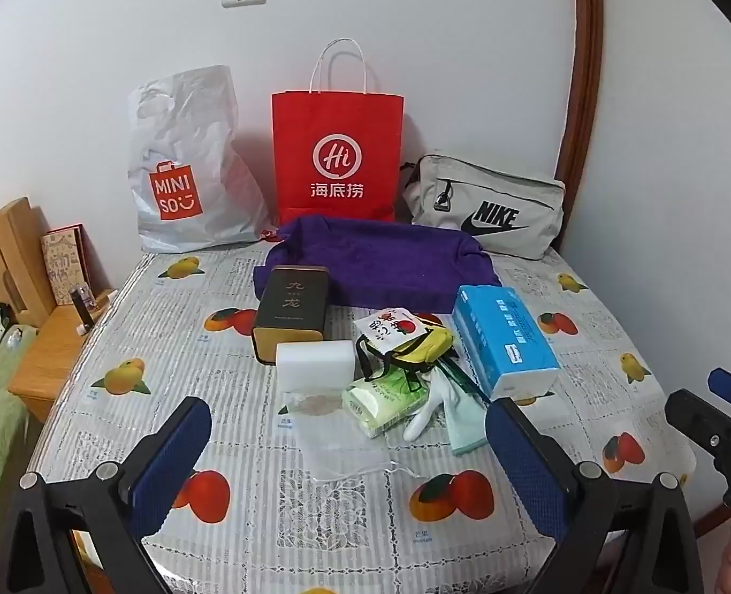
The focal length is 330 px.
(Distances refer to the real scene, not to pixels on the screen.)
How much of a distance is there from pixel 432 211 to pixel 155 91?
536 millimetres

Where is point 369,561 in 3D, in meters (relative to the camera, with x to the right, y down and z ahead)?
(0.006, 0.217, 0.207)

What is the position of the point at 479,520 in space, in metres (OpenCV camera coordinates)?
(0.107, 0.203, 0.237)

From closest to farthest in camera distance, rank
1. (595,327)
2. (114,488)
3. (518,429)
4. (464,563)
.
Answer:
(114,488) → (518,429) → (464,563) → (595,327)

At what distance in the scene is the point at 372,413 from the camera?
0.298 m

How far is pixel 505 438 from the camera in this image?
0.092 meters

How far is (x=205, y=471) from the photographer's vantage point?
25.3 cm

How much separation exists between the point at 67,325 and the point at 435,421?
0.872 m

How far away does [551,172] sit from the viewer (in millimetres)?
749

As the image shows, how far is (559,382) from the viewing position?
0.376 m

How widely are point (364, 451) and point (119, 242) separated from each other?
78.6 centimetres

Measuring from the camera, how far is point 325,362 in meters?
0.324

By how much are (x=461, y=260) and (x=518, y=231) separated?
0.159 metres

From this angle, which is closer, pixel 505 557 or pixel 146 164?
pixel 505 557

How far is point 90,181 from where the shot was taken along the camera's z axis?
21.81 inches

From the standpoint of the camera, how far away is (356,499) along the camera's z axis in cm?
25.2

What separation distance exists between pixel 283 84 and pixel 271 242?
1.085 ft

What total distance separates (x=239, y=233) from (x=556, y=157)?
0.811 m

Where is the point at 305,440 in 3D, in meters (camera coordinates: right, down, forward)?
(-0.058, 0.140, 0.296)

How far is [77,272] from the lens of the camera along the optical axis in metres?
0.617

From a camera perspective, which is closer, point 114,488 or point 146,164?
point 114,488

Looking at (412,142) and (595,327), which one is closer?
(595,327)

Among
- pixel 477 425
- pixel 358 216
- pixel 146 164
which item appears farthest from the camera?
pixel 358 216
